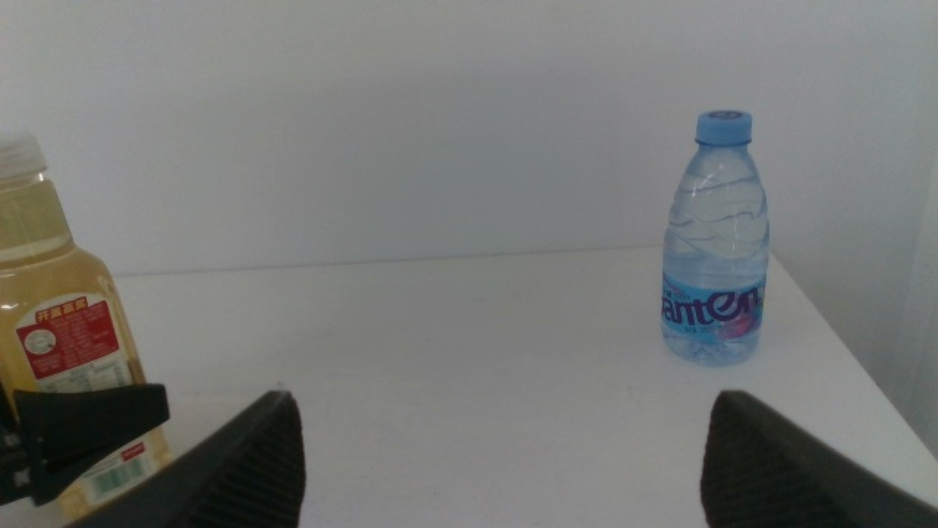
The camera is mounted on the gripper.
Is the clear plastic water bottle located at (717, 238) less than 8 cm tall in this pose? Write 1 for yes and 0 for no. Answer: 0
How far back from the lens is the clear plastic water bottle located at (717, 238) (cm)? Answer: 41.6 cm
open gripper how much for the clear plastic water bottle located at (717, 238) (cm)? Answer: 6.3 cm
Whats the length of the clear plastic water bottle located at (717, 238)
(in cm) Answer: 16.5 cm
